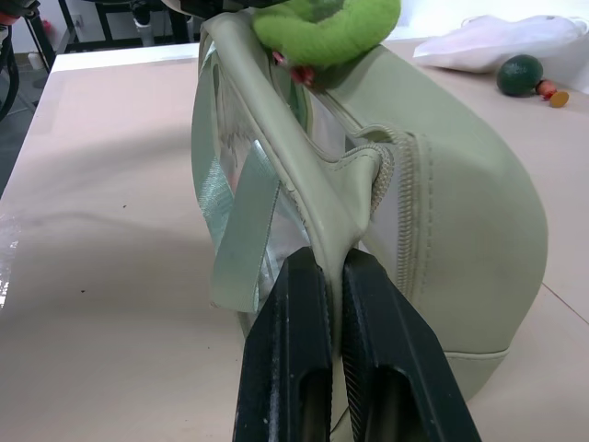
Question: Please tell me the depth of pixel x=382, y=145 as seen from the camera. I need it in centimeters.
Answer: 10.2 centimeters

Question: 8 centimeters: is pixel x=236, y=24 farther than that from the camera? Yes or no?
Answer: yes

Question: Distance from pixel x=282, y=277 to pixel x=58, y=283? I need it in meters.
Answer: 0.245 meters

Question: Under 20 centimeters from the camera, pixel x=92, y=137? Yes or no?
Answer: no

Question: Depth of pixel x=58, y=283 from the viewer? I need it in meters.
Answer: 0.256 meters

